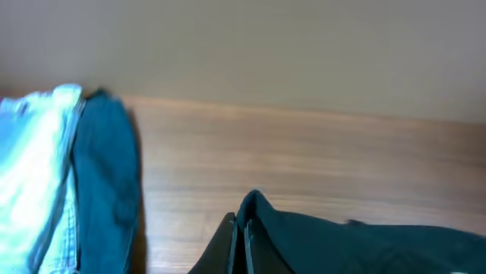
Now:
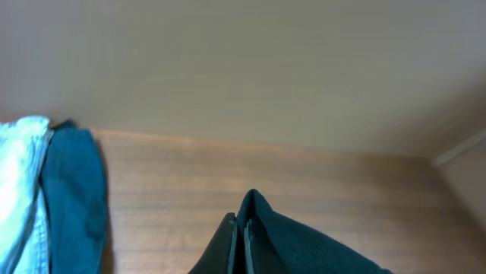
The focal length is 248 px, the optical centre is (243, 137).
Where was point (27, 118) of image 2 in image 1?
[61, 88]
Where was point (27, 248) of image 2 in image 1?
[56, 234]
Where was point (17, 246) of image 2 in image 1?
[46, 232]
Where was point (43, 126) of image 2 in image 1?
[75, 98]
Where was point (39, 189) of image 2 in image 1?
[70, 168]
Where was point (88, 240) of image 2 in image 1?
[116, 227]
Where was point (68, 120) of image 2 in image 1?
[100, 89]
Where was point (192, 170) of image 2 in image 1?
[232, 144]
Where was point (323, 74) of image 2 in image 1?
[415, 13]
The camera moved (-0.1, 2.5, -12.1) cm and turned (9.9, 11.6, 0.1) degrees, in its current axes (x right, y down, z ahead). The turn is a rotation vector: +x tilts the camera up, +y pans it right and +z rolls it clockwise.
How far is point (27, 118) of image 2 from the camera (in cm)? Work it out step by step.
In image 1: (61, 88)
Lens distortion: small
Corrected for the turn = (61, 88) rotated by (-9.9, -11.6, -0.1) degrees = (-26, 127)
Parallax in x = -26 - 27 = -53 px
Pixels from centre = -26 - 243 = -269 px
Depth = (focal length * move right - pixels from centre * move ahead) / parallax = (248 * (-0.1) - (-269) * (-12.1)) / (-53) = (-24.8 - 3254.9) / (-53) = -3279.7 / (-53) = 61.9 cm
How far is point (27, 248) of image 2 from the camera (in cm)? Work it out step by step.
In image 1: (56, 234)
Lens distortion: small
Corrected for the turn = (56, 234) rotated by (-9.9, -11.6, -0.1) degrees = (-66, 318)
Parallax in x = -66 - 27 = -93 px
Pixels from centre = -66 - 243 = -309 px
Depth = (focal length * move right - pixels from centre * move ahead) / parallax = (248 * (-0.1) - (-309) * (-12.1)) / (-93) = (-24.8 - 3738.9) / (-93) = -3763.7 / (-93) = 40.5 cm
